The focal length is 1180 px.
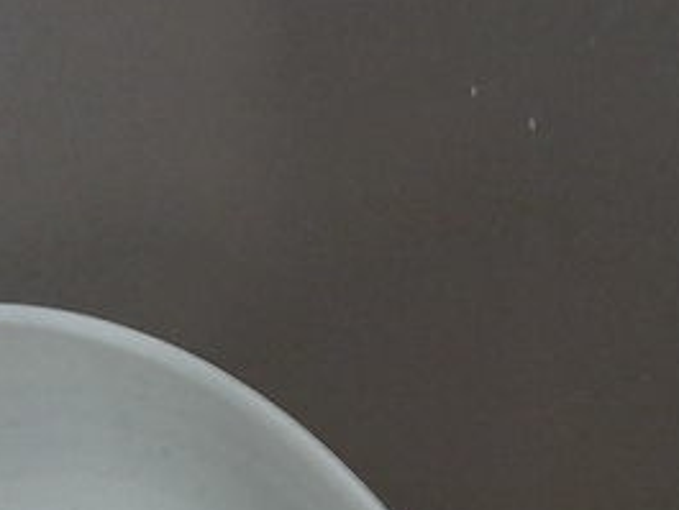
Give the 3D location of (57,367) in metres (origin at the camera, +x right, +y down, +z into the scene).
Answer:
(-0.049, 0.020, 0.213)

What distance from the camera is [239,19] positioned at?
26.8 cm

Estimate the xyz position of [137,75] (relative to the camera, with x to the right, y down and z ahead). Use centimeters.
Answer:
(-4.4, -3.9, 27.6)

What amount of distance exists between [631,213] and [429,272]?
42 millimetres

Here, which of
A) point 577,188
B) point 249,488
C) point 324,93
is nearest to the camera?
point 249,488

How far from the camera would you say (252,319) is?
25.0 centimetres

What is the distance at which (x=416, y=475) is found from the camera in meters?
0.23

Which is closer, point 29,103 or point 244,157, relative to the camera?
point 244,157

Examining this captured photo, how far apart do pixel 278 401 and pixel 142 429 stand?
0.04 metres

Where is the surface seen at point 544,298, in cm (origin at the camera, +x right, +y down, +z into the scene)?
(3.9, 0.8, 22.4)

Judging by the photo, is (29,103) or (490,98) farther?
(29,103)

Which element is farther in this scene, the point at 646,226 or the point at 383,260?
the point at 383,260

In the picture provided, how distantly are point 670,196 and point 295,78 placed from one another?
8.5 cm

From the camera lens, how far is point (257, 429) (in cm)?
20.5

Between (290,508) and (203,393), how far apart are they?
0.03 metres

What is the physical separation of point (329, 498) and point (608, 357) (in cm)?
5.9

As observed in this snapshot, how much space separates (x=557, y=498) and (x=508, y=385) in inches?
0.93

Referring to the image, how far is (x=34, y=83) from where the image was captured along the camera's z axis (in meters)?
0.29

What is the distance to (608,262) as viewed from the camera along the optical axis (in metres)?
0.22

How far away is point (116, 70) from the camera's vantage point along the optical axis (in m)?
0.28

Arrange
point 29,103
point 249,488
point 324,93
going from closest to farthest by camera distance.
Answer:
point 249,488 < point 324,93 < point 29,103

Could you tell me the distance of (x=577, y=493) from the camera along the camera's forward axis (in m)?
0.21

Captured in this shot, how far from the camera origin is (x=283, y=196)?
25.3 cm
